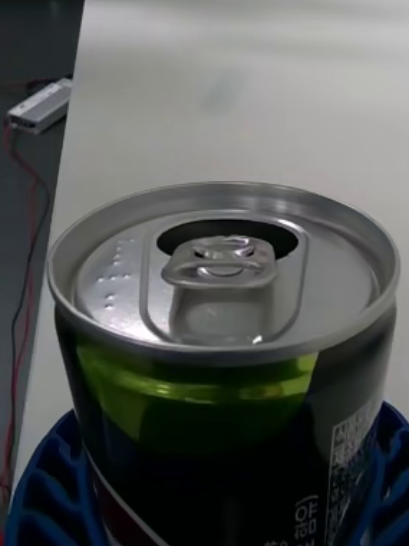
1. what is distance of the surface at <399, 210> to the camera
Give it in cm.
Looks like 27.9 cm.
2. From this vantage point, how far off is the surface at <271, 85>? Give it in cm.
38.6 cm, roughly.
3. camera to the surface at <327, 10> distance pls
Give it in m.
It's 0.528 m away.
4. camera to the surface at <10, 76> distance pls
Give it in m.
Looks like 2.280 m.
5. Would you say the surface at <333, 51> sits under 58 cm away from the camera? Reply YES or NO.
YES.
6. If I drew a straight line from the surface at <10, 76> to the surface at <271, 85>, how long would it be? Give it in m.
About 2.181 m, straight-line.
